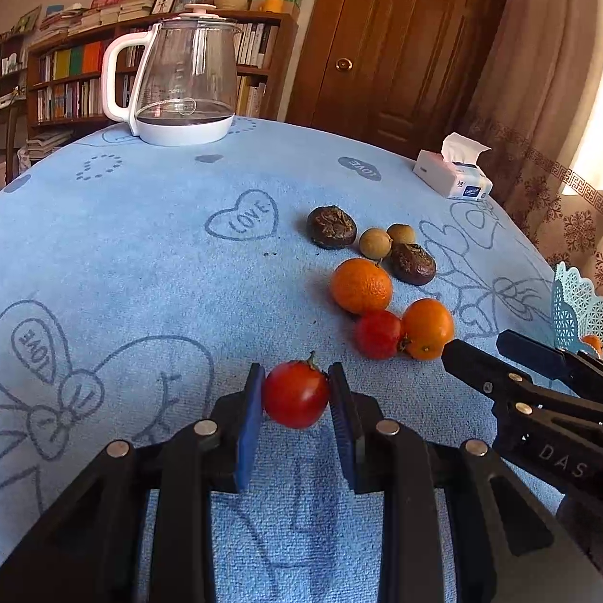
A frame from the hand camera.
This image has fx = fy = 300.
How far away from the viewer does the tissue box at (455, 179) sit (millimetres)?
381 mm.
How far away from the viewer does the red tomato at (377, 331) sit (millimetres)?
158 mm.
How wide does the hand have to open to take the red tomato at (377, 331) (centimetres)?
2.8 cm.
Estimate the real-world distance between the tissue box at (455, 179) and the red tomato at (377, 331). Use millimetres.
360 mm.
